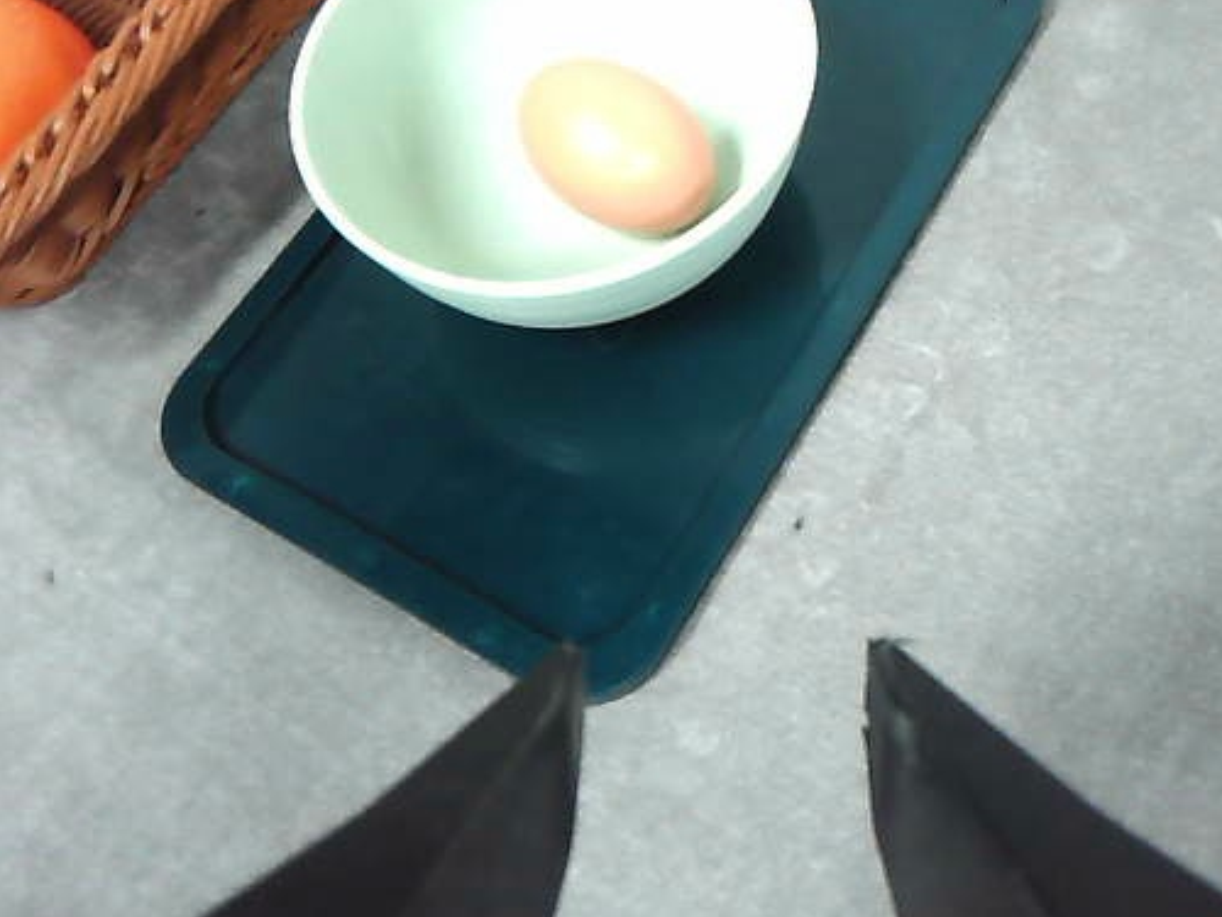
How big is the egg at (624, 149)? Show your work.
Actual size ≈ 6.1 cm
Endpoints: (521, 98), (713, 194)
Size in pixels = √((713 − 521)² + (194 − 98)²) = 215 px
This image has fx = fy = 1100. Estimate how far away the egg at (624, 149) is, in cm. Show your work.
Depth = focal length × actual size ÷ size in pixels = 1100 × 6.1 ÷ 215 = 31.2 cm
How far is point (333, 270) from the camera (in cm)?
33.3
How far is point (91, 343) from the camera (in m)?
0.334
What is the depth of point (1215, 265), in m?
0.307
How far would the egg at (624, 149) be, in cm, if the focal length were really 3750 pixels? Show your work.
Depth = focal length × actual size ÷ size in pixels = 3750 × 6.1 ÷ 215 = 106.4 cm
